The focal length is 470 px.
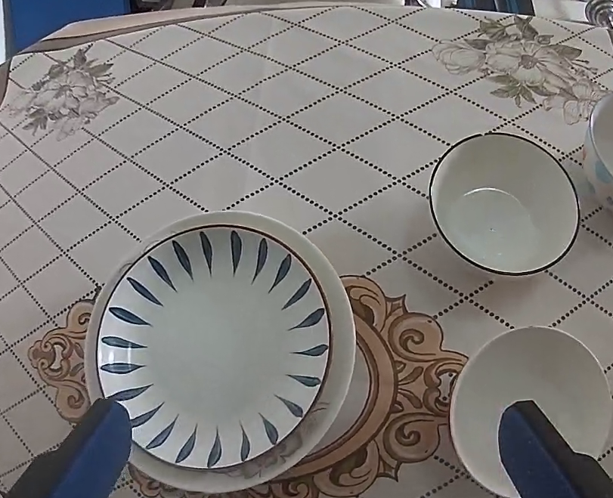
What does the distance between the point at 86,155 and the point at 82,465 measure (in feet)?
1.45

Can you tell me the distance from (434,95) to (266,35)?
0.648 ft

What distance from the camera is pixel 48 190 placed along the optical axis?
1.480 feet

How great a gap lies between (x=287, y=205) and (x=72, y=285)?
219 mm

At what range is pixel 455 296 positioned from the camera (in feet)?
1.14

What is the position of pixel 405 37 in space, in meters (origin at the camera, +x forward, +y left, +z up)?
(0.447, -0.103, 0.223)

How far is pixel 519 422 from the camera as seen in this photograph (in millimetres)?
100

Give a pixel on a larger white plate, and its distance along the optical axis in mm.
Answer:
(345,319), 308 mm

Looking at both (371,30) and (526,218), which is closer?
(526,218)

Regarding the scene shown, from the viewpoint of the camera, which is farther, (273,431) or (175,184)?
(175,184)

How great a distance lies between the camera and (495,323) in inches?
13.13

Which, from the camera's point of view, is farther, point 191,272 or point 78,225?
point 78,225

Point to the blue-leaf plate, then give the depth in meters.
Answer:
[215, 342], 0.339 meters

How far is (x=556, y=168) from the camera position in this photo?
311 millimetres

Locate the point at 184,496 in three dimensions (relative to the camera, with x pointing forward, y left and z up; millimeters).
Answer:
(321, 97, -193)

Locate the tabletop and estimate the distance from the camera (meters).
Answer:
(241, 99), 0.446 meters

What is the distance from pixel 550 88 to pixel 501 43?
74 mm

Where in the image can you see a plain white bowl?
(527, 395)

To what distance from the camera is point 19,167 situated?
1.556 feet

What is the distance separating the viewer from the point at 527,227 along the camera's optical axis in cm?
35.5

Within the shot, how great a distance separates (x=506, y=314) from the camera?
1.098 feet
